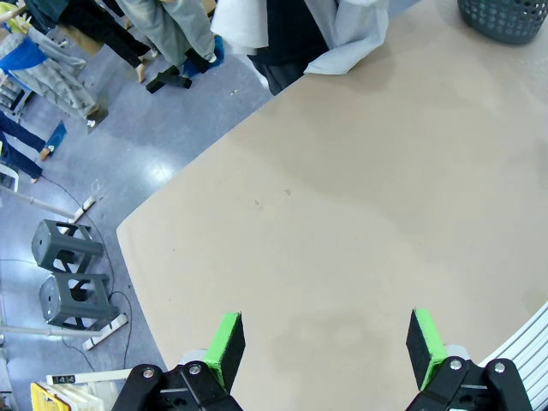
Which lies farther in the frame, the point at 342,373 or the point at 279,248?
the point at 279,248

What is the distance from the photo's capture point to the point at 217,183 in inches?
22.61

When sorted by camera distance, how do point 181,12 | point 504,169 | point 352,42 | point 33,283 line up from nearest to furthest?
point 504,169, point 352,42, point 181,12, point 33,283

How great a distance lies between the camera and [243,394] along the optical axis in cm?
44.9

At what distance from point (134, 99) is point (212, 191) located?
6.782 feet

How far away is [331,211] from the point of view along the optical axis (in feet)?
1.574

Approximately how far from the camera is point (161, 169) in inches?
72.40

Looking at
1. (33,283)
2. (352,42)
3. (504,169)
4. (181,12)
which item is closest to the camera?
(504,169)

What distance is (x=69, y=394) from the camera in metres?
1.010

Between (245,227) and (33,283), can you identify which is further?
(33,283)

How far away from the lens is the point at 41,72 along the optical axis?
169.1cm

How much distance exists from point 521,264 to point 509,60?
385 millimetres

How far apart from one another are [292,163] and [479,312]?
386 mm

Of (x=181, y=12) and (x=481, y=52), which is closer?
(x=481, y=52)

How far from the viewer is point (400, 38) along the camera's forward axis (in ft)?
1.690

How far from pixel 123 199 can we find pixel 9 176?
226.5cm

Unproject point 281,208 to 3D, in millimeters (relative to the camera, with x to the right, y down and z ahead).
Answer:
(14, -1, 513)

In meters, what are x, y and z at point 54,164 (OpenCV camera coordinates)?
(-2.121, -0.428, 2.460)

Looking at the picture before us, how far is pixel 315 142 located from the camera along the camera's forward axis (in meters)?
0.522

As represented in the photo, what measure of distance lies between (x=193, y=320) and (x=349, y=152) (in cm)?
39.7

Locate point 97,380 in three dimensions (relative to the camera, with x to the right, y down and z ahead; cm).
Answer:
(-84.8, 82.8, 116.0)

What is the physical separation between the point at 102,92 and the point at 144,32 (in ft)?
3.483

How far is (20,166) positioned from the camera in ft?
7.474
